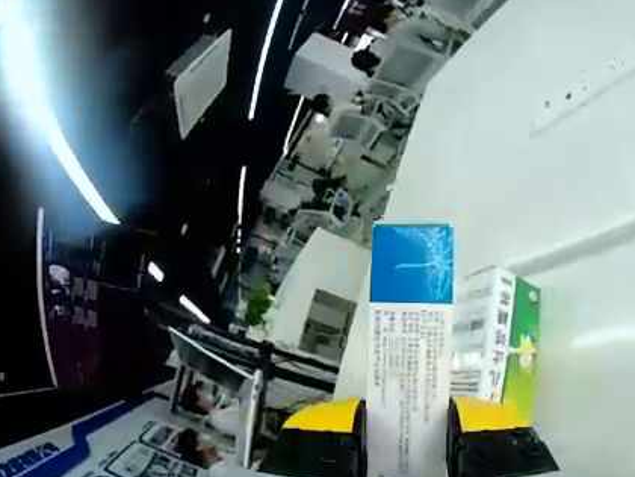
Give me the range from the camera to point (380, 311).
Approximately 105 mm

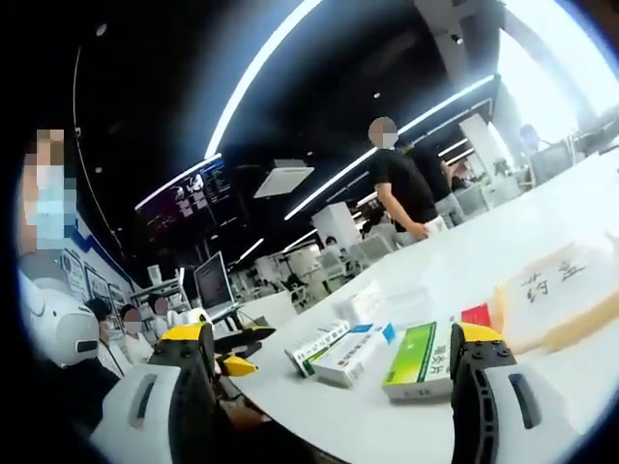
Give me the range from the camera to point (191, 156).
Approximately 2040 mm

